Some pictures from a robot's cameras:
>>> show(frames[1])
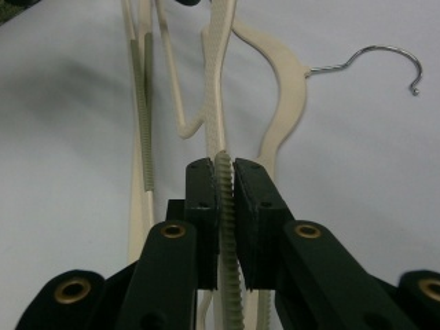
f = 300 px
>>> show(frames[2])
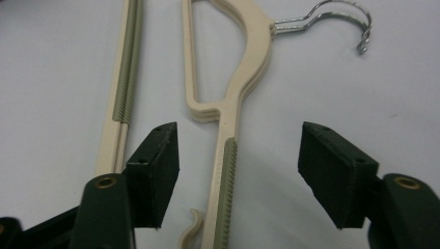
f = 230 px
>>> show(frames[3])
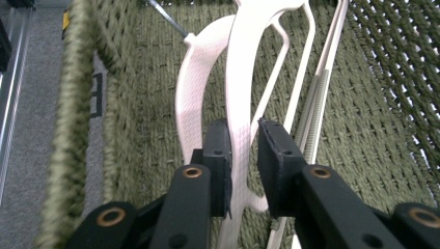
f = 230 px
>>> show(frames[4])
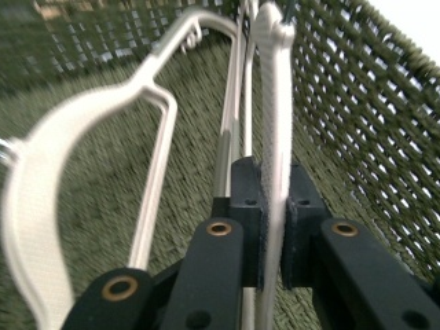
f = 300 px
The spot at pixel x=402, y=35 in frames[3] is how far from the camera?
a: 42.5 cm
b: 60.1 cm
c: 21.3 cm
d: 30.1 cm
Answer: c
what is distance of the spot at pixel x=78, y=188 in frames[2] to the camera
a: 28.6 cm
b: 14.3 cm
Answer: b
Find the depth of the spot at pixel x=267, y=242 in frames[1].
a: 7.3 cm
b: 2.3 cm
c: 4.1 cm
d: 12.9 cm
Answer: a
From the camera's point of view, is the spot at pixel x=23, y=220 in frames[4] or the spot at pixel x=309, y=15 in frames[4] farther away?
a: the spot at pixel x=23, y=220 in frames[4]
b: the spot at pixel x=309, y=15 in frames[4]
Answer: b
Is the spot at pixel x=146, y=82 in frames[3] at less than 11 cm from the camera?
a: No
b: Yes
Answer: a
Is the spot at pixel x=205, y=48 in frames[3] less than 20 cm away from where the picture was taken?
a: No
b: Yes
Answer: b
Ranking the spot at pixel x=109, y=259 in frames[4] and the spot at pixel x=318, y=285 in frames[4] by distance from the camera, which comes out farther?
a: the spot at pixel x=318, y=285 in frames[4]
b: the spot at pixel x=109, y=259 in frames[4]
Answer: b
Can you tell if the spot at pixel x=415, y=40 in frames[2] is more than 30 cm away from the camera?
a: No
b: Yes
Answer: a
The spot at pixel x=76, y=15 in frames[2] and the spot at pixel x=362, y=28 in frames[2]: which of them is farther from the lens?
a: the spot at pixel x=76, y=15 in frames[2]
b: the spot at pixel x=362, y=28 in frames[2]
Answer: a
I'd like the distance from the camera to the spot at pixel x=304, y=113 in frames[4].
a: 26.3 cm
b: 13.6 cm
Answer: a
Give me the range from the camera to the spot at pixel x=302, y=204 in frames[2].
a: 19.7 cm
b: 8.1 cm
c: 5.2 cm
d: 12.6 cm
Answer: d
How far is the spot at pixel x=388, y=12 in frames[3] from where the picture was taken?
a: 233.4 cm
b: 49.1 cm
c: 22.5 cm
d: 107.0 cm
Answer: c
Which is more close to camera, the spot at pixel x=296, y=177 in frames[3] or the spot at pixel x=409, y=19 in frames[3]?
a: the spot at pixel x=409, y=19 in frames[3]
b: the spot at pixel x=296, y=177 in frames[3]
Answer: b
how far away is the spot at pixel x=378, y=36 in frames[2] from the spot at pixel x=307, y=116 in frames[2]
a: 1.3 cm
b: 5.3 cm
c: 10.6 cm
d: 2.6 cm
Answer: c
